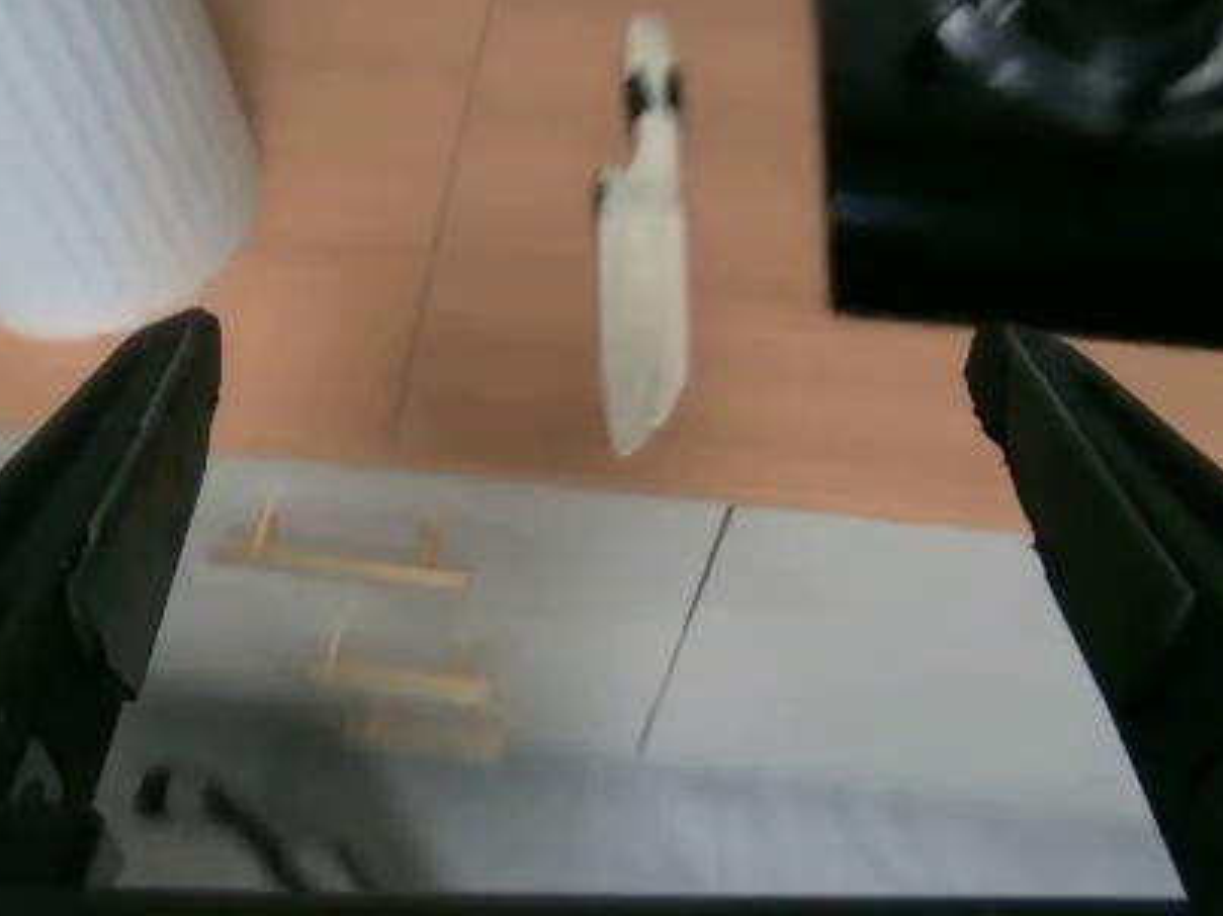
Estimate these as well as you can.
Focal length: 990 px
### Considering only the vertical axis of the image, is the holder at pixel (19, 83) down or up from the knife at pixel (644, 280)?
up

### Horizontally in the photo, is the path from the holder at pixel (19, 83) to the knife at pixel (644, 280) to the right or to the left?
right

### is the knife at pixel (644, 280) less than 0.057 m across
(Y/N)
Y

